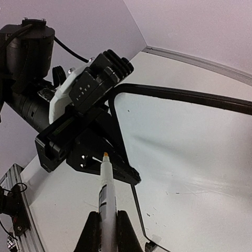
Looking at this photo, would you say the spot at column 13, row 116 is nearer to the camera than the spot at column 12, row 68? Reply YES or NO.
NO
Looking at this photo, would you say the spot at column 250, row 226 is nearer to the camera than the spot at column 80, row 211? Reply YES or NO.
YES
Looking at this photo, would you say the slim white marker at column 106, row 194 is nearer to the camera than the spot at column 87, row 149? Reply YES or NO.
YES
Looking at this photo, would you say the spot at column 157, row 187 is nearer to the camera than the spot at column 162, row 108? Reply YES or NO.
NO
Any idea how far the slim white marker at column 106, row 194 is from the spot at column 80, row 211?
37.9 centimeters
